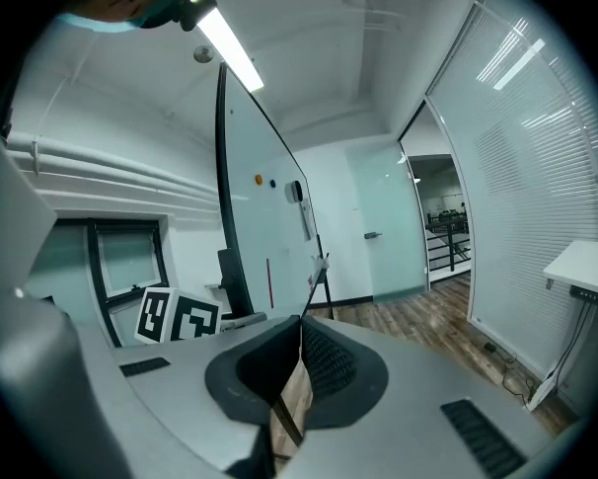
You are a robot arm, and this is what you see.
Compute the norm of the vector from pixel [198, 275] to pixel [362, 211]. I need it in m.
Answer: 2.57 metres.
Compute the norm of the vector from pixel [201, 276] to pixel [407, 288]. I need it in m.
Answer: 3.12 metres.
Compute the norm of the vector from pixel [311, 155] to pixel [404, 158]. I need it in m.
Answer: 1.44 metres.
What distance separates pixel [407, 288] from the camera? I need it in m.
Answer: 1.90 metres.
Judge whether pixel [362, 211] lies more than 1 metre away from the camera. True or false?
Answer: True.
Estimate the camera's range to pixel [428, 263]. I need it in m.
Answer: 1.80 metres.
